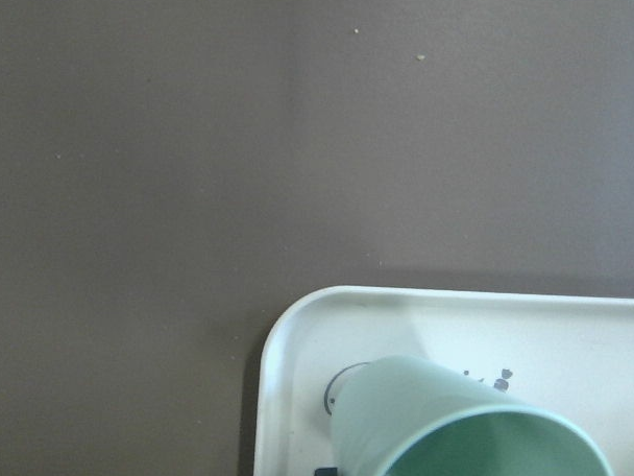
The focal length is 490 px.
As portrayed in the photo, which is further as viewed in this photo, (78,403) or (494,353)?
(494,353)

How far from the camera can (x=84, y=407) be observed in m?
0.204

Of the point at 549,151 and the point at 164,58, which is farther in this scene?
the point at 549,151

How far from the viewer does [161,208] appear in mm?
206

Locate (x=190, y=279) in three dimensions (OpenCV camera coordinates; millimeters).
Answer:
(-55, 18, 208)

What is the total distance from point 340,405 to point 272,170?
0.106 meters

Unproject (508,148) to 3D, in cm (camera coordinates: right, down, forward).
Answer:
(8.9, -4.1, 22.6)

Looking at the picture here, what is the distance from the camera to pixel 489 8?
8.76 inches

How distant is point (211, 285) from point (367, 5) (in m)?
0.141

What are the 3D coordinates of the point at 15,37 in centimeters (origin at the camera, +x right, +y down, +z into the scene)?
(-12.3, -8.2, 19.5)

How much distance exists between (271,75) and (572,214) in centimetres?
15.4

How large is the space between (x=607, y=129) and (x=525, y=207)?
56mm

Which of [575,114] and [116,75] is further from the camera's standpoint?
[575,114]

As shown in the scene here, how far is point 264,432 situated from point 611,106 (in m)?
0.220

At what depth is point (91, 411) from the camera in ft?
0.671

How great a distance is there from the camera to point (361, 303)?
0.708 feet

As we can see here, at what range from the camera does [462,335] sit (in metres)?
0.224

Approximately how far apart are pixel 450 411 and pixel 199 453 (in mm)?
110

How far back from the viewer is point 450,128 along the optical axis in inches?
8.73

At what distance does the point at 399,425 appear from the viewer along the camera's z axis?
16.7 centimetres

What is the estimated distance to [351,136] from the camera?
216mm
